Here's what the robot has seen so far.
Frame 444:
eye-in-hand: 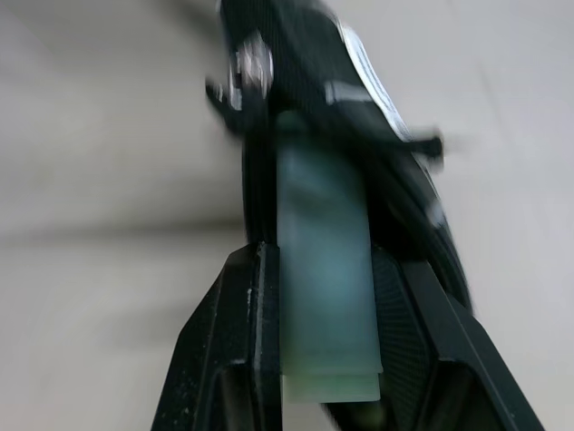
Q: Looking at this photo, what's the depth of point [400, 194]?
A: Roughly 82mm from the viewpoint.
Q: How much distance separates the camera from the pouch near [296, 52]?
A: I'd estimate 91mm.
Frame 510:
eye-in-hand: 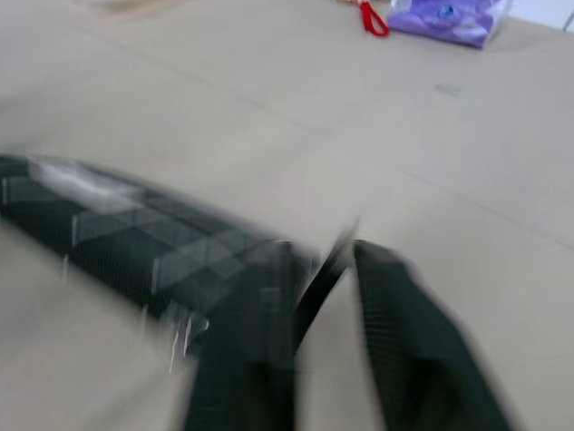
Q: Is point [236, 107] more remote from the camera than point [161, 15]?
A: No
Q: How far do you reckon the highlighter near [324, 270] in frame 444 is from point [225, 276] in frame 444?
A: That's roughly 24mm.
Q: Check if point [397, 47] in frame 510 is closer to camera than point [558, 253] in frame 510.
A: No
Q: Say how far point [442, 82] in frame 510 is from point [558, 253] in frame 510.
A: Roughly 227mm in a straight line.
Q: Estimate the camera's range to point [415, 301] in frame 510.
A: That's 72mm.
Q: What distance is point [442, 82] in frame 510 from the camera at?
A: Approximately 393mm.
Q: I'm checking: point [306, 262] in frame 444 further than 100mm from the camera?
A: No
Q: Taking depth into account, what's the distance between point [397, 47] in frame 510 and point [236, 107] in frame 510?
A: Estimated: 234mm.
